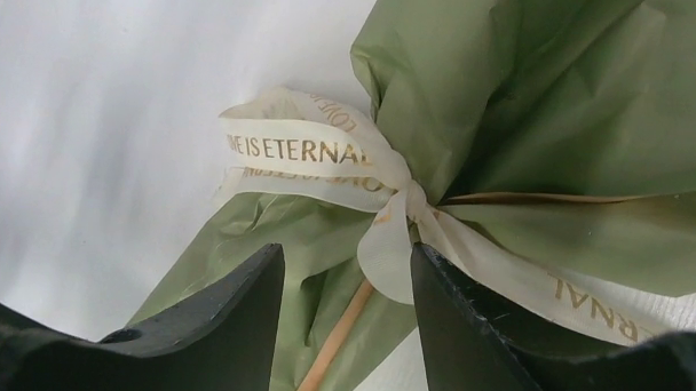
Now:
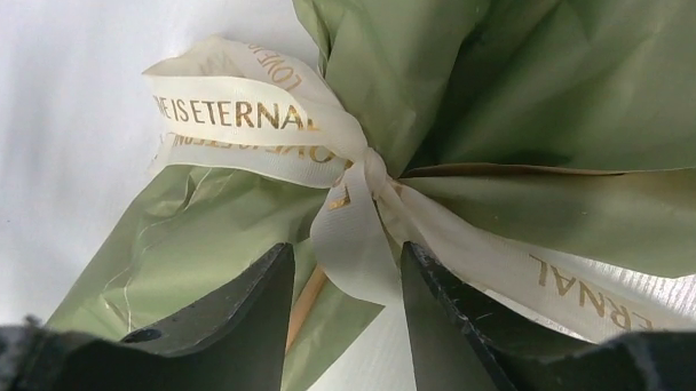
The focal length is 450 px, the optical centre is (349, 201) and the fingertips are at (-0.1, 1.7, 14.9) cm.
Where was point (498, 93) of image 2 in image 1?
[518, 139]
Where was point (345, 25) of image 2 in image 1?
[394, 81]
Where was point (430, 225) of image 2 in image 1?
[462, 245]
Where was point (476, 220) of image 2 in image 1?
[501, 241]
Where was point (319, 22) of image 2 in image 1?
[373, 78]
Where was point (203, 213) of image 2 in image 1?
[269, 232]
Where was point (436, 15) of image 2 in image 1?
[468, 77]
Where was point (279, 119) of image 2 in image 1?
[338, 155]
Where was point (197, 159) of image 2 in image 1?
[265, 187]
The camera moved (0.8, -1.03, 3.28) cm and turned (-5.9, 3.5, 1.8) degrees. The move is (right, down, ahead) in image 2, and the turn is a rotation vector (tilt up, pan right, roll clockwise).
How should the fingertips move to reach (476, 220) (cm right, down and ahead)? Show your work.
Same point in image 1: (501, 241)
Lens distortion: small
Corrected for the turn = (501, 241) rotated by (5.9, -3.5, -1.8) degrees = (471, 190)
Shift in y = 190 - 220 = -30 px
Pixels from centre = 190 - 201 = -11 px
Depth = (focal length * move down - pixels from centre * move ahead) / shift = (450 * (-1.03) - (-11) * 3.28) / (-30) = (-463.5 - (-36.08)) / (-30) = -427.42 / (-30) = 14.2 cm
Right of the camera = (x - centre x) * depth / focal length = (476 - 349) * 14.2 / 450 = 4.0 cm
Down from the camera = (y - centre y) * depth / focal length = (220 - 201) * 14.2 / 450 = 0.6 cm
Offset = (right, down, depth) - fingertips = (4.0, 0.6, 14.2) - (-0.1, 1.7, 14.9) = (4.1, -1.1, -0.7) cm
If I closed now, would that point be between the fingertips? maybe
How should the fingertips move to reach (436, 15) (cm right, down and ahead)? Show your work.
Same point in image 1: (468, 77)
Lens distortion: small
Corrected for the turn = (468, 77) rotated by (5.9, -3.5, -1.8) degrees = (438, 24)
Shift in y = 24 - 15 = 9 px, too small to triangulate
Depth by eye: about 13.1 cm
Right of the camera = (x - centre x) * depth / focal length = (436 - 349) * 13.1 / 450 = 2.5 cm
Down from the camera = (y - centre y) * depth / focal length = (15 - 201) * 13.1 / 450 = -5.4 cm
Offset = (right, down, depth) - fingertips = (2.5, -5.4, 13.1) - (-0.1, 1.7, 14.9) = (2.6, -7.1, -1.8) cm
If I closed now, would that point be between the fingertips? no
